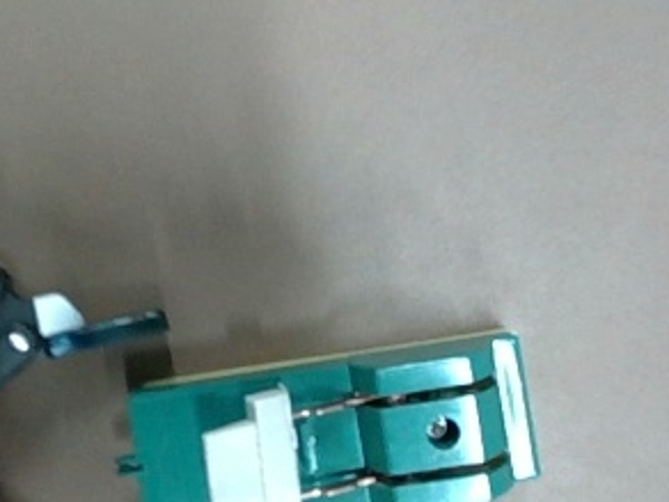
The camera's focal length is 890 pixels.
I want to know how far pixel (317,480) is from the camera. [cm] 26.0 centimeters or so.
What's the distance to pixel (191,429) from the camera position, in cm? Looks like 26.1 centimeters.
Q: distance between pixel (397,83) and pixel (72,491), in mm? Looks like 174 millimeters.
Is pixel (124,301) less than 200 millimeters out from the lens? No.
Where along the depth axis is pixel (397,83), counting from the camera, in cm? Estimated at 29.5 centimeters.
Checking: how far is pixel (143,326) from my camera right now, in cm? That's 27.6 centimeters.
